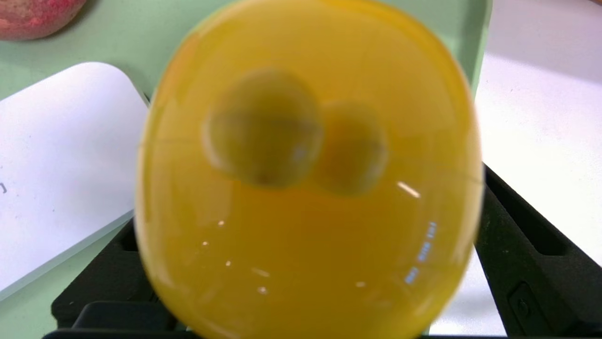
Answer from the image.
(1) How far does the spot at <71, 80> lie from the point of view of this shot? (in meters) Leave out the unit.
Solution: 0.116
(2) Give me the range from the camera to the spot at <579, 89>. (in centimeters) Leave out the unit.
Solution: 15.4
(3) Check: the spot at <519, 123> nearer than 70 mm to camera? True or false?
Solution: false
